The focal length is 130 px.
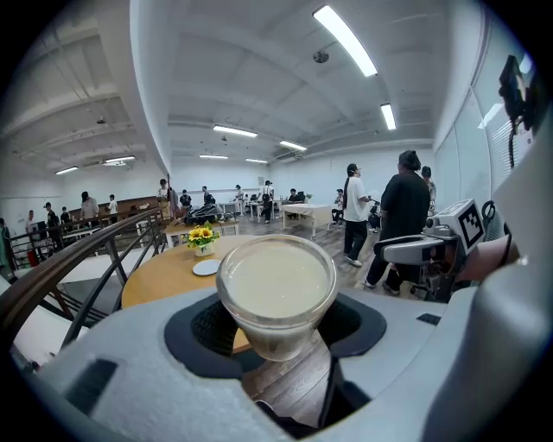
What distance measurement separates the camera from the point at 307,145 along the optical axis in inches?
195.84

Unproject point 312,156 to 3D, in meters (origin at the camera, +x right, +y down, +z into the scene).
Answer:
(1.593, -2.830, 5.428)

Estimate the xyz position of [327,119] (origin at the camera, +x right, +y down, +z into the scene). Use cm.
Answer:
(173.6, -341.2, 363.7)

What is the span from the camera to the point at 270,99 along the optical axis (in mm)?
2701

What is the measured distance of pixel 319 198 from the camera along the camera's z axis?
17.650 ft

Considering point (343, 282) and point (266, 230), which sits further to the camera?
point (266, 230)

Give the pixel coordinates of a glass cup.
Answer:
(275,294)

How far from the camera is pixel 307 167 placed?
5689 mm

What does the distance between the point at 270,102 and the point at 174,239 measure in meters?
4.244

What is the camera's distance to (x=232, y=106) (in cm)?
275.8

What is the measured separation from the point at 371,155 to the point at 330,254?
4.016 m

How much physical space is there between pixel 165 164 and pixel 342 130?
5.914m

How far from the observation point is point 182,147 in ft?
13.907

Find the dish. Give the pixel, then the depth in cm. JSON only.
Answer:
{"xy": [206, 268], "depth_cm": 57.4}

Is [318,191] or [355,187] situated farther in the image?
[318,191]

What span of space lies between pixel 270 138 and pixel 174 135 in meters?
3.544

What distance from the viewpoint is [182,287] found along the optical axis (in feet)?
1.420

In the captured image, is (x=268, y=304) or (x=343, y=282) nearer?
(x=268, y=304)

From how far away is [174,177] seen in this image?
468.2 centimetres
